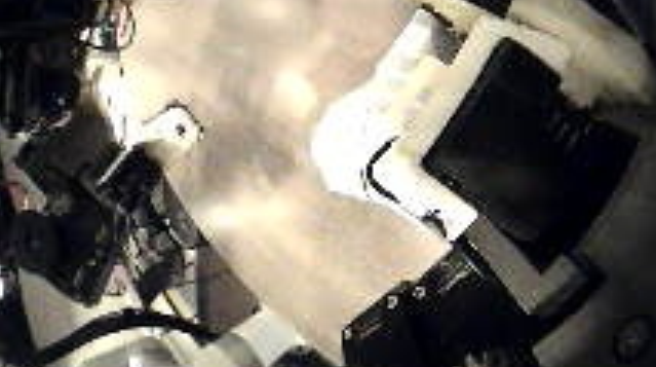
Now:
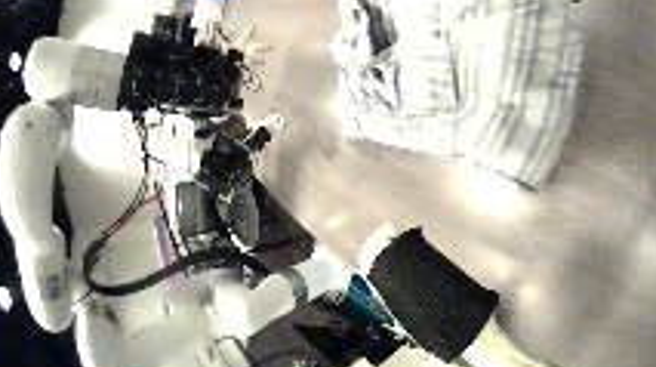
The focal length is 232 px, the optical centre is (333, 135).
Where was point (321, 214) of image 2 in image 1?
[274, 284]
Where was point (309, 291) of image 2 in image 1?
[261, 359]
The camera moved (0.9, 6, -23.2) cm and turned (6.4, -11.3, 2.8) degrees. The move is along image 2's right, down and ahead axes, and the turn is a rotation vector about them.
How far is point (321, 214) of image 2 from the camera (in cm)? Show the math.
In image 1: (274, 284)
Lens distortion: too large to triangulate
Estimated depth: about 49.0 cm
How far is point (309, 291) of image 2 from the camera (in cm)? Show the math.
In image 1: (261, 359)
Lens distortion: too large to triangulate
Estimated depth: about 48.2 cm
